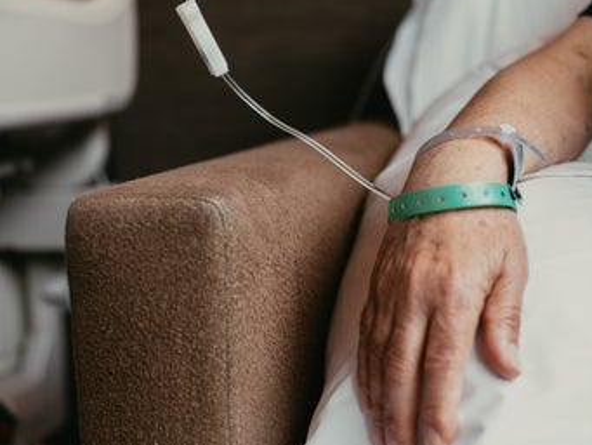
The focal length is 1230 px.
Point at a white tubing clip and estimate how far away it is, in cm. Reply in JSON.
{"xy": [202, 37], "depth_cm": 67.8}
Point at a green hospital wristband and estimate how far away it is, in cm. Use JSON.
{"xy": [452, 199], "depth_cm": 64.4}
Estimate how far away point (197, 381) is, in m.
0.633
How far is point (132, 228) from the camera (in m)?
0.632
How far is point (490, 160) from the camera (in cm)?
68.7
